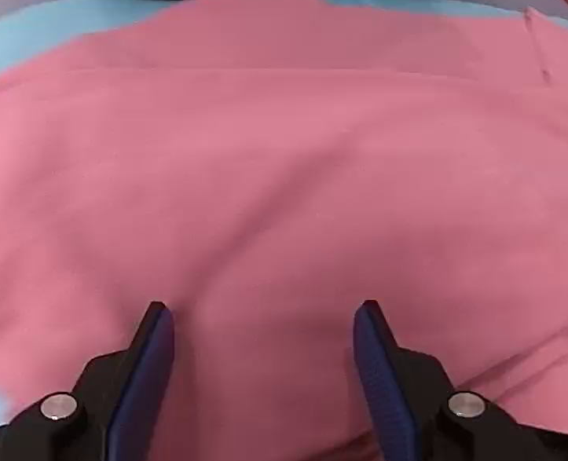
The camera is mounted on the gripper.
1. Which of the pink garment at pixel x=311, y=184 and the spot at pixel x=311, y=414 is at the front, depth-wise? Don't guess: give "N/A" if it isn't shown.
the spot at pixel x=311, y=414
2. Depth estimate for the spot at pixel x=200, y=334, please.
about 12.5 cm
